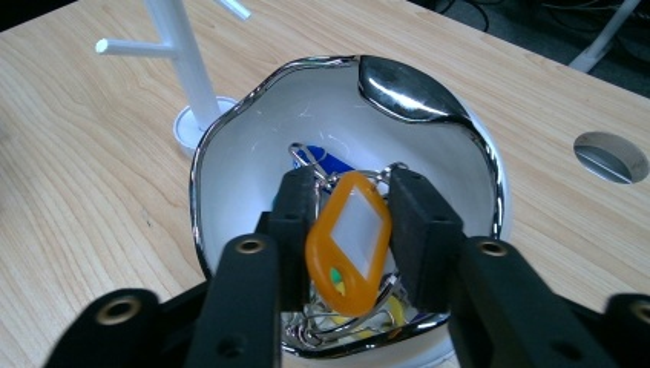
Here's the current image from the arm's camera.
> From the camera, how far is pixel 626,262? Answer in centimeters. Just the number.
20.3
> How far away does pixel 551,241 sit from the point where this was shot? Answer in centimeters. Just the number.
21.2
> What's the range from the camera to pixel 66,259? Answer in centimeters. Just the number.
21.5
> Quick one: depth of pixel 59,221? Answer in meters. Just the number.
0.231
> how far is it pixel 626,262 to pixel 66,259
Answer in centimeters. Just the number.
35.3
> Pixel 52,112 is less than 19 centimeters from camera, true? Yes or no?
No.
